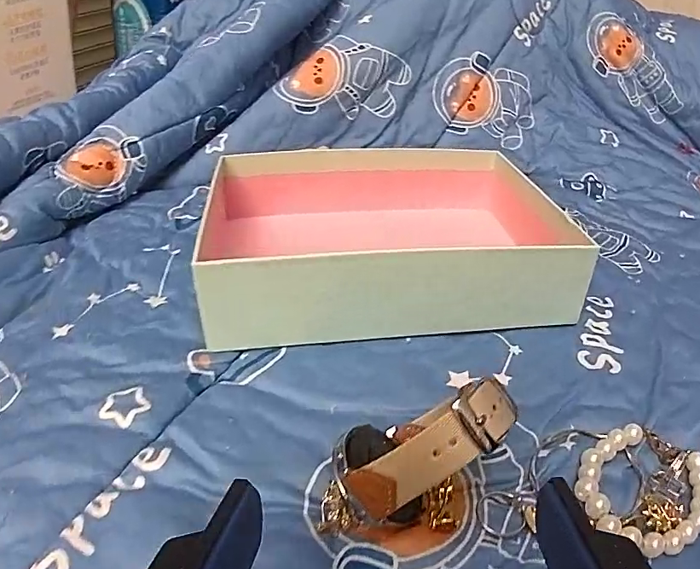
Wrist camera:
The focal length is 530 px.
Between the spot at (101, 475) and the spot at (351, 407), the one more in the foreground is the spot at (101, 475).
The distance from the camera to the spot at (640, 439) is 19.7 centimeters.
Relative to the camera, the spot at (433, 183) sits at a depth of 37.5 centimeters.
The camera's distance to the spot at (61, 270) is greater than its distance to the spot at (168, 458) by 10.6 centimeters.
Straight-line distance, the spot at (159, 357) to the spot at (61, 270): 11.4 centimeters.
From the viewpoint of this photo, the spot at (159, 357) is 23.7 centimeters away.
